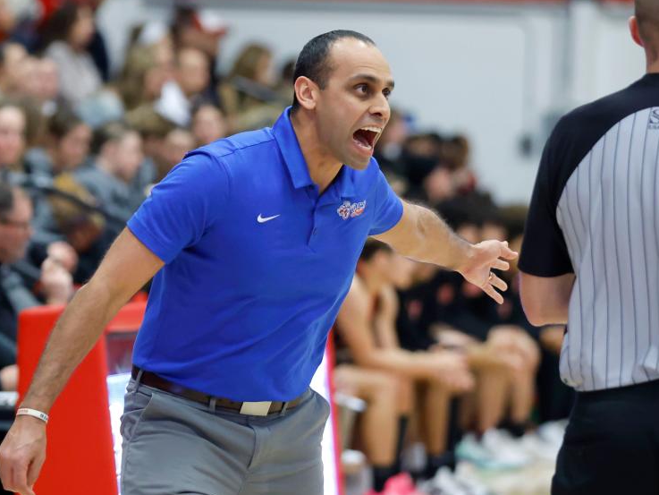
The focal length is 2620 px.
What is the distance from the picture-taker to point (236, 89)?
20873 millimetres

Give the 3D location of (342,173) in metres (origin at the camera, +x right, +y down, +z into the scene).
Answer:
(0.03, -0.17, 6.13)

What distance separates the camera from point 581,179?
539 cm

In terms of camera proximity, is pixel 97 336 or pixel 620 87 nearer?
pixel 97 336

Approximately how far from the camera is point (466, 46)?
2461 centimetres

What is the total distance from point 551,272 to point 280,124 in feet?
2.54

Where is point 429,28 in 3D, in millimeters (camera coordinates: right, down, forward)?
(938, -2052, 24537)

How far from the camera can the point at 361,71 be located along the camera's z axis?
5.85 m

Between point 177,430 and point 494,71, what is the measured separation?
1896 cm

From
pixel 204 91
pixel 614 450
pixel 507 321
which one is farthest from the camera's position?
pixel 204 91

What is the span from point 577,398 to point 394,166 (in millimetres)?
13533

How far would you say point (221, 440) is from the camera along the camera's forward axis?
5.83 meters

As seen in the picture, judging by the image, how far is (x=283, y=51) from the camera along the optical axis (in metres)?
24.6

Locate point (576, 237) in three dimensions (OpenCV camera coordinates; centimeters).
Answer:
(52, -2, 547)

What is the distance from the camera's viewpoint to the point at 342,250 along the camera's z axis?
606 cm

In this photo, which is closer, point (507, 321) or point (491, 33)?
point (507, 321)

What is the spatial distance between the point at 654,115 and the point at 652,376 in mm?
535

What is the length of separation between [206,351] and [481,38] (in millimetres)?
18940

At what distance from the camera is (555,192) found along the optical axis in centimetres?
551

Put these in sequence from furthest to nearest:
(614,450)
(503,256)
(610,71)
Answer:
(610,71)
(503,256)
(614,450)

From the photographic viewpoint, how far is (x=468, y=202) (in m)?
16.2

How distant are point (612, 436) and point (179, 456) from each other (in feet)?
3.43

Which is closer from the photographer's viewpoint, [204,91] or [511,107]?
[204,91]
